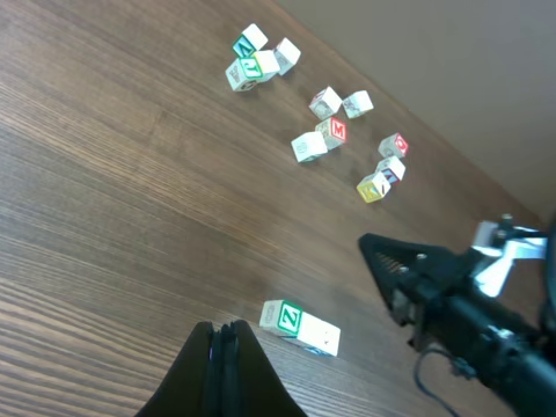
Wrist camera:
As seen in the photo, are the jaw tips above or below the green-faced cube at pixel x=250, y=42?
Below
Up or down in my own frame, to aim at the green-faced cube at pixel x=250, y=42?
Up
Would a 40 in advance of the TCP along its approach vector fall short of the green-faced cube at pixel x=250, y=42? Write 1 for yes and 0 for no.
0
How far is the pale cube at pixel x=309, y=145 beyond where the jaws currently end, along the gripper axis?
Roughly 15.5 in
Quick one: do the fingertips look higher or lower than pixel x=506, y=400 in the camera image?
Higher
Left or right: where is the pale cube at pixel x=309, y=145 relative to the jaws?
Right
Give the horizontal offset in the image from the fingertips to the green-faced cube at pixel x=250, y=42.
Right by 1.3 in
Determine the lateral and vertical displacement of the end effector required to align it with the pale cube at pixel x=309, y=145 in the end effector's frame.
Right by 4.3 in / down by 2.5 in
